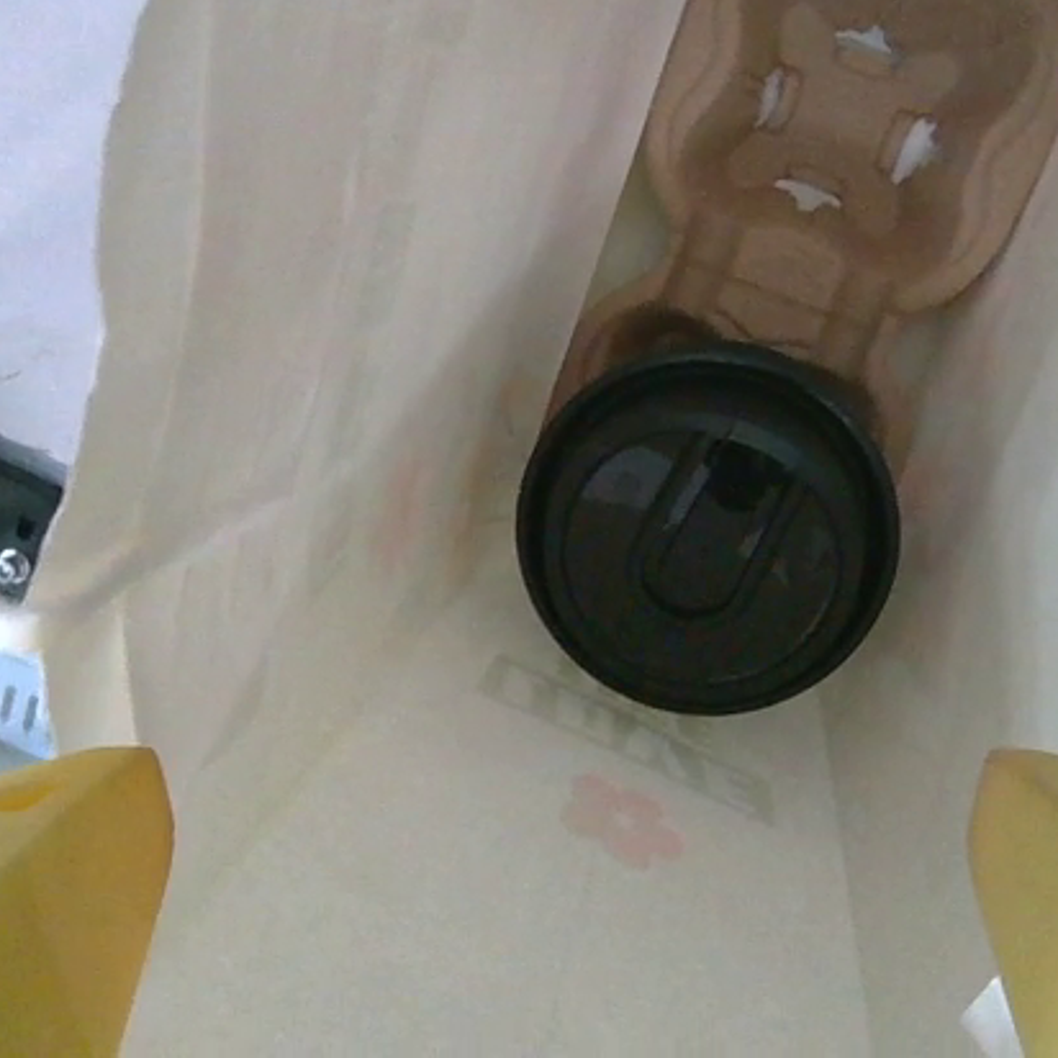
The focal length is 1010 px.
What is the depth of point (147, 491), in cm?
11.3
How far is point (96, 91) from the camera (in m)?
0.36
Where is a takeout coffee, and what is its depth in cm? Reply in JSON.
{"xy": [710, 527], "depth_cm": 22.4}
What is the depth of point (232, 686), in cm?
14.3
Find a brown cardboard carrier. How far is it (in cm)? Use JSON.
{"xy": [858, 109], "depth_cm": 31.9}
